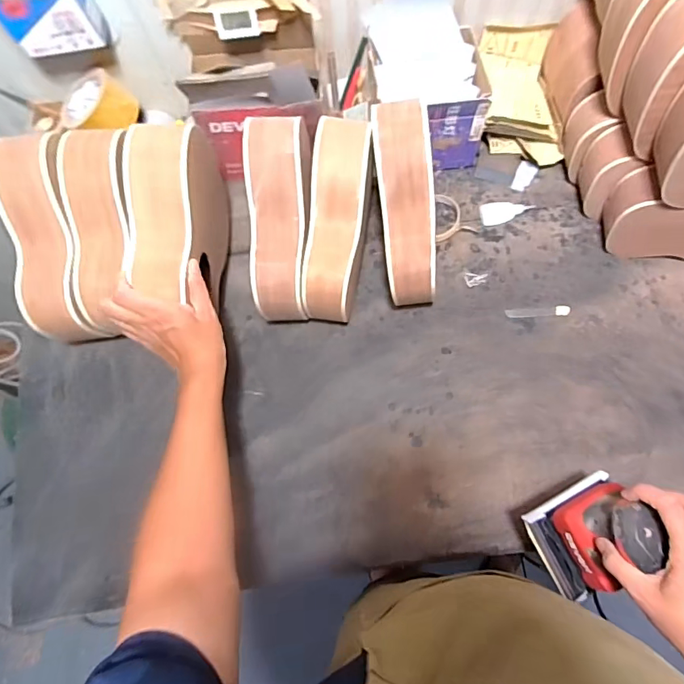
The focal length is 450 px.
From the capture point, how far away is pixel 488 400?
0.679m

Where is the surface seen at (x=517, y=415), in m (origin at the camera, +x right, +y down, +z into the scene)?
(0.269, 0.113, 0.669)

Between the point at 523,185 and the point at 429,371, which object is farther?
the point at 523,185

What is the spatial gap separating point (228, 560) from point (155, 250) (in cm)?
35.8

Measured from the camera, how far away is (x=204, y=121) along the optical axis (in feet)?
2.426

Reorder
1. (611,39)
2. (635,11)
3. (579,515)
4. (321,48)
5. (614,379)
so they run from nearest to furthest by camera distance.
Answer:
(579,515) → (635,11) → (611,39) → (614,379) → (321,48)

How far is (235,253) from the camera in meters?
0.776

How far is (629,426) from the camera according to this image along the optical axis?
2.114 feet

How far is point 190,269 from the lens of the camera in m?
0.554

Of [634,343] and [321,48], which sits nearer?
[634,343]

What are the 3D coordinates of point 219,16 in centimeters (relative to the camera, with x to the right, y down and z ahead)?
(-16.3, -44.1, 66.1)

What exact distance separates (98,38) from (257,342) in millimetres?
459

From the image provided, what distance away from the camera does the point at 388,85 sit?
0.763 meters

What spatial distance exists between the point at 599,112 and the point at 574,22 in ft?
0.497

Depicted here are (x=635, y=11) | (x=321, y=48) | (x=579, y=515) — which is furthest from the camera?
(x=321, y=48)

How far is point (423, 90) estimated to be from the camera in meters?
0.762

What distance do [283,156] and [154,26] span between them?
310mm

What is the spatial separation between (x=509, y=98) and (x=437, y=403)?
0.523m

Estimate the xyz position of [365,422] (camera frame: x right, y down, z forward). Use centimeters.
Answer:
(3.7, 12.2, 67.7)

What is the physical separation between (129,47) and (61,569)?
0.758 meters

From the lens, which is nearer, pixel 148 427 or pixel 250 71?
pixel 250 71

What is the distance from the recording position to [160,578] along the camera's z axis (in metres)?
0.380

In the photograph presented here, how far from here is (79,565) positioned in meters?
0.638
